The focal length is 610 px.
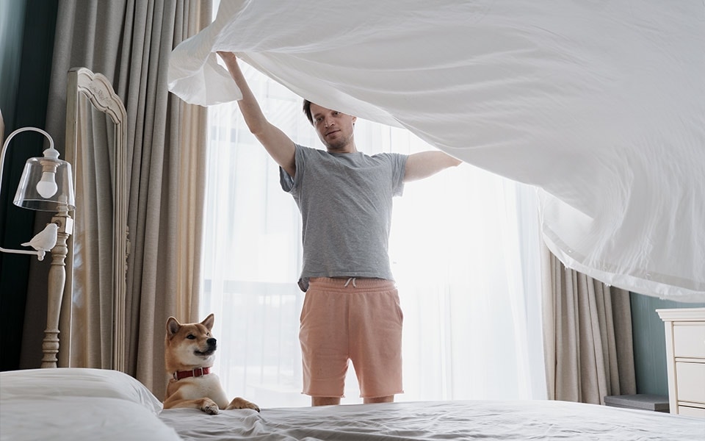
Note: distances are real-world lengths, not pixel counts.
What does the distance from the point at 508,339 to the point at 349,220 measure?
1964 mm

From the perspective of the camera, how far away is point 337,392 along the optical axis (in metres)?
1.83

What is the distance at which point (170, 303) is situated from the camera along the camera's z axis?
2.80 meters

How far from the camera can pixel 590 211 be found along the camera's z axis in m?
1.36

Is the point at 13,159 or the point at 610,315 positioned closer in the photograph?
the point at 13,159

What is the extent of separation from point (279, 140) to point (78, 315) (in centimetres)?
105

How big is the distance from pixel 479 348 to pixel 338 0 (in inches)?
105

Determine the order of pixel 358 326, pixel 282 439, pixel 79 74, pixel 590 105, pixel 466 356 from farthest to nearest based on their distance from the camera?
pixel 466 356 → pixel 79 74 → pixel 358 326 → pixel 590 105 → pixel 282 439

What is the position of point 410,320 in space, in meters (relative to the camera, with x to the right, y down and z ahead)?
(0.32, 0.55, 3.40)

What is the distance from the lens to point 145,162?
2877 mm

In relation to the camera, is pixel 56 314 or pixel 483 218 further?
pixel 483 218

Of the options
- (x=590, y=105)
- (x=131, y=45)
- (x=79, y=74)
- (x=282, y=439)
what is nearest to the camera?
(x=282, y=439)

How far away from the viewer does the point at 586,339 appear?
11.8ft

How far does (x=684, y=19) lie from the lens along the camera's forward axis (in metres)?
1.16

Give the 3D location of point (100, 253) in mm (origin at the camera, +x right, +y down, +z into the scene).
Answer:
(-1027, 136, 2502)

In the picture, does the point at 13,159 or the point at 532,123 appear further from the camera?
the point at 13,159

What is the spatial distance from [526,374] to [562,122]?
8.27 feet

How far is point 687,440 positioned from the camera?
1.02m

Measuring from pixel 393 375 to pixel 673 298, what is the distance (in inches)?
34.6

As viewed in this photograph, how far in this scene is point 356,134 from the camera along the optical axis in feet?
11.3

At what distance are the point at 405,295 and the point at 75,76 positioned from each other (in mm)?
1980

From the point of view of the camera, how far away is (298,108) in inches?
131

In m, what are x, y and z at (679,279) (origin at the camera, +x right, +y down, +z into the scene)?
(0.64, 0.12, 1.20)
